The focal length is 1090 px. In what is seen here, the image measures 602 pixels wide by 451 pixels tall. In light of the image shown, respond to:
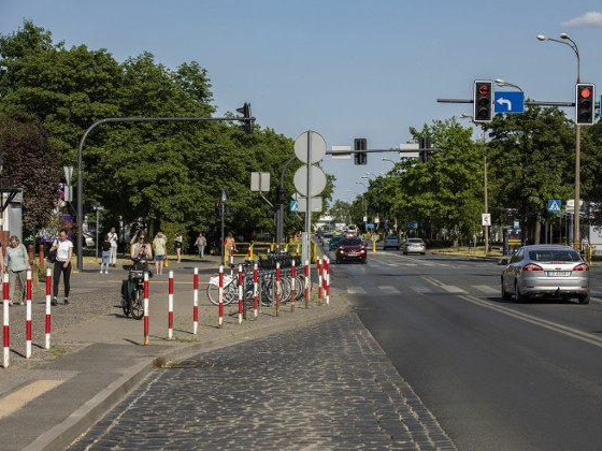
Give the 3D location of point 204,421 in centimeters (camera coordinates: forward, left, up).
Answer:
(935, 82, -167)

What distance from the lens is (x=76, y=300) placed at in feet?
83.4

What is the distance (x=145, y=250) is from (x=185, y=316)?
3078 millimetres

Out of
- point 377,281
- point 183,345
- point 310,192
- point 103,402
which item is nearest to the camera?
point 103,402

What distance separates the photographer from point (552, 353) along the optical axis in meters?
14.6

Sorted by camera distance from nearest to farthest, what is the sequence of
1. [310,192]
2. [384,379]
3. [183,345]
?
1. [384,379]
2. [183,345]
3. [310,192]

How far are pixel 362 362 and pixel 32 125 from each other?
3563 centimetres

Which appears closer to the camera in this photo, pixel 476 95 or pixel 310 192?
pixel 310 192

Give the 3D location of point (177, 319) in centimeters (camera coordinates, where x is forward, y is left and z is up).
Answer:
(2004, 225, -172)

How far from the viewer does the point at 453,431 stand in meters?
8.71

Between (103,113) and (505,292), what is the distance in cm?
3389

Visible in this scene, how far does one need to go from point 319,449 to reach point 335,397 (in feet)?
8.71

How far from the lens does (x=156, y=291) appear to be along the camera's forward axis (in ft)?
99.3

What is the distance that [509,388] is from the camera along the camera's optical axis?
36.9 feet

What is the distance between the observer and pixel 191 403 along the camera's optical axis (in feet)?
34.2

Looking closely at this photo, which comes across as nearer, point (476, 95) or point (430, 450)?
point (430, 450)

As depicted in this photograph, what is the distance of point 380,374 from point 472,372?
42.6 inches

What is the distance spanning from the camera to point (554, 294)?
2642 cm

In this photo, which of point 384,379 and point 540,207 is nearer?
point 384,379

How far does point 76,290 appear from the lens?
98.5 ft

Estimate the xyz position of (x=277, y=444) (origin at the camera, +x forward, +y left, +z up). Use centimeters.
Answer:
(826, 17, -165)

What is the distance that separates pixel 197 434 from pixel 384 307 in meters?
16.9

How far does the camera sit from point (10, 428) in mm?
8322
